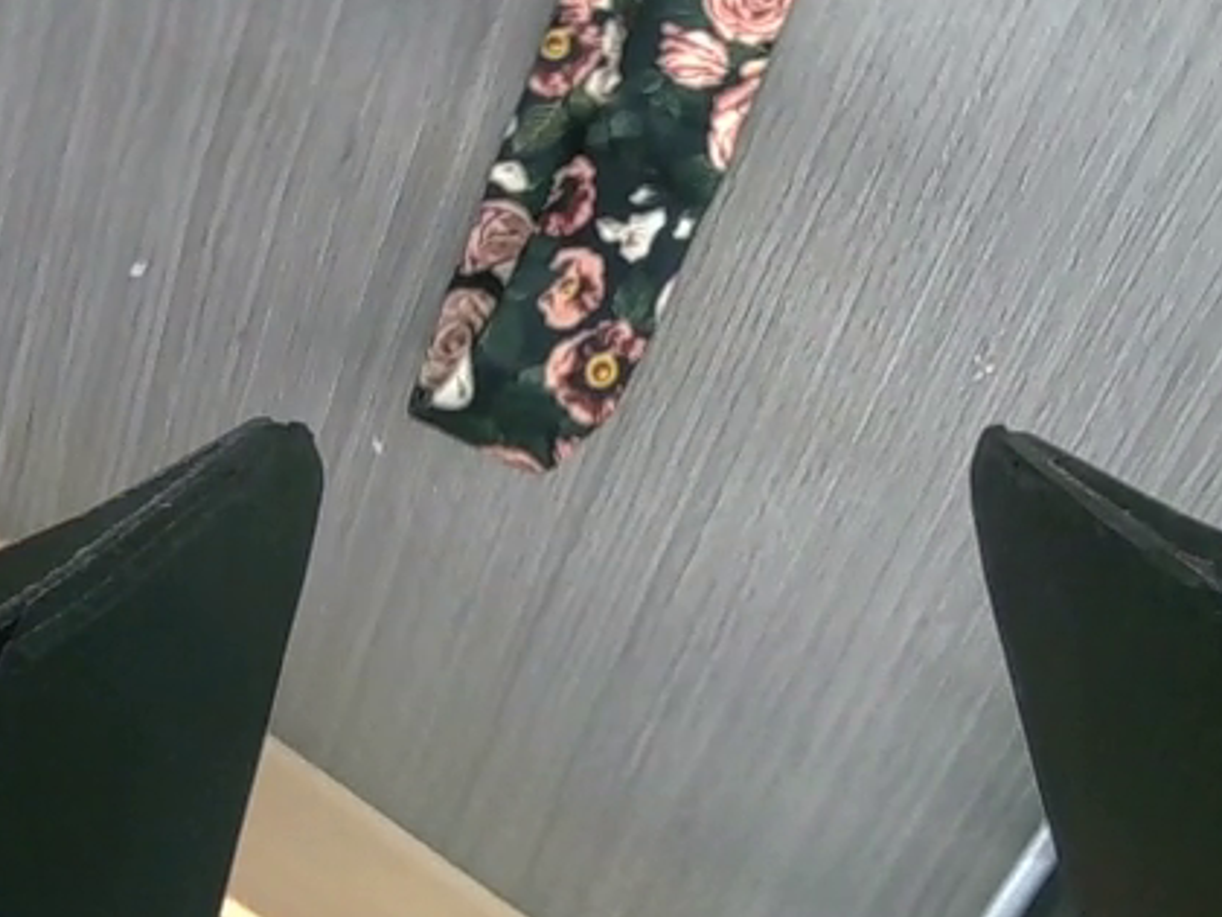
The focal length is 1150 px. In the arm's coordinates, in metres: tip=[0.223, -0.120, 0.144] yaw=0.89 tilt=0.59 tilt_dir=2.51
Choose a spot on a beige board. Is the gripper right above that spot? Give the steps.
Beige board: pixel (362, 889)
Where the gripper would land: (665, 255)
Offset right in the picture: about -0.083 m
Offset up in the picture: about -0.178 m
Picture right, in the arm's axes = (cos(yaw), sin(yaw)) = (cos(0.89), sin(0.89)) = (0.629, 0.777)
Picture up, in the arm's axes = (-sin(yaw), cos(yaw)) = (-0.777, 0.629)
Move = offset right * picture right + offset up * picture up = -0.083 * (0.629, 0.777) + (-0.178) * (-0.777, 0.629) = (0.086, -0.176) m
New position = tip + move = (0.223, -0.120) + (0.086, -0.176) = (0.309, -0.296) m
Length of the move = sqrt(0.086^2 + (-0.176)^2) = 0.196 m
Lined up (within 0.02 m)? 0.196 >= 0.02, so no
